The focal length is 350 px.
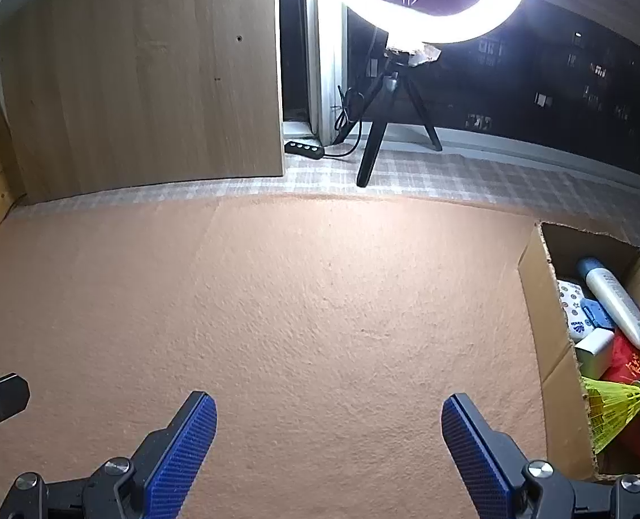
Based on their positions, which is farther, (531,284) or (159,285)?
(159,285)

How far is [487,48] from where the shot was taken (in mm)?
470

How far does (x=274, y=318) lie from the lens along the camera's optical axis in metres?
0.312

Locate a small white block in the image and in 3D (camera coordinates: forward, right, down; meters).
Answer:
[595, 353], at (0.200, 0.212, 0.064)

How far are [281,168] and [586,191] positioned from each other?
53.1 cm

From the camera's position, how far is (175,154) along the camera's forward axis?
0.482m

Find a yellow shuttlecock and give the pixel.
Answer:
[614, 409]

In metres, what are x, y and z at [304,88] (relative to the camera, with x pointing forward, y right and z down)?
(0.539, -0.027, -0.288)

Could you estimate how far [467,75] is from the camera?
0.511 metres

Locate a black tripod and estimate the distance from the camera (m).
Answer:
(377, 130), 0.448 m

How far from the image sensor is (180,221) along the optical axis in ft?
1.410

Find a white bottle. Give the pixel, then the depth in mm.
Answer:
[615,302], 241 mm

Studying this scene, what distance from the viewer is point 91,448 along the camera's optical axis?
0.209m

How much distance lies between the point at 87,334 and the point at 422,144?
56.4cm

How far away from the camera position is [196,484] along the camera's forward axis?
203mm

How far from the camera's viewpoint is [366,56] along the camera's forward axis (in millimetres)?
486

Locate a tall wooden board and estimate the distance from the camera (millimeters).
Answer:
[145, 59], 398 millimeters

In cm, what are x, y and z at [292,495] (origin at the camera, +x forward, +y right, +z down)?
(20.1, -2.0, 16.1)

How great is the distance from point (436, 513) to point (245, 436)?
0.153m

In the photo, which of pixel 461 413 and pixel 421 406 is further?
pixel 421 406

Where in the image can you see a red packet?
[634, 364]

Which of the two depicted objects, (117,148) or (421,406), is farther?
(117,148)

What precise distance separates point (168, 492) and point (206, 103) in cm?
48.0
